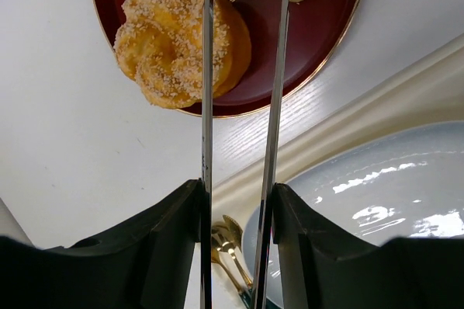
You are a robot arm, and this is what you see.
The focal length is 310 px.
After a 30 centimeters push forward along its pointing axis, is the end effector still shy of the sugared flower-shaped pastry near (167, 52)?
No

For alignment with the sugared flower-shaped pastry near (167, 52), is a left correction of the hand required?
Yes

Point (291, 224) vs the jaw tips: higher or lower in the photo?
Lower

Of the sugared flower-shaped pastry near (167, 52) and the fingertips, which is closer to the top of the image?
The sugared flower-shaped pastry near (167, 52)

